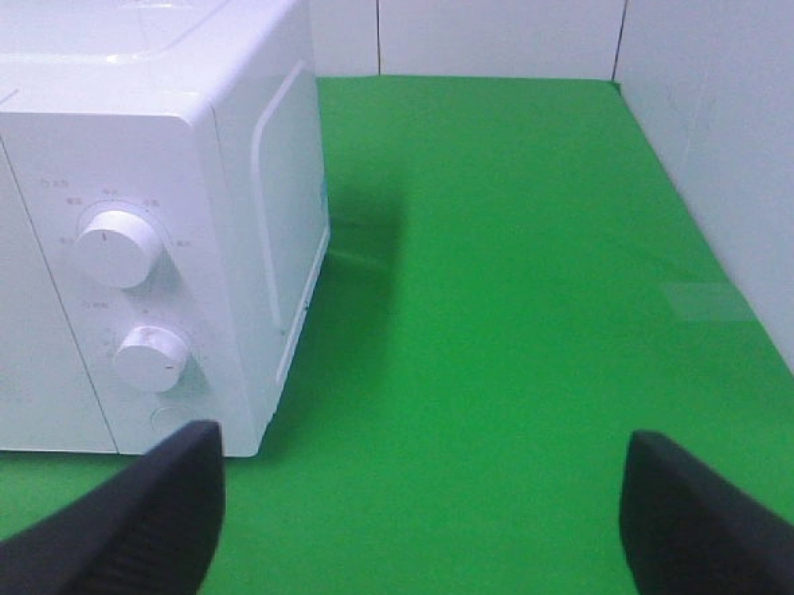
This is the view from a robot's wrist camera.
### how far the microwave located at (165, 208) from gripper fingers
(in cm) Leave out the unit.
25.9

### how far the round button located at (151, 359) from gripper fingers
(in cm) Leave out the unit.
29.1

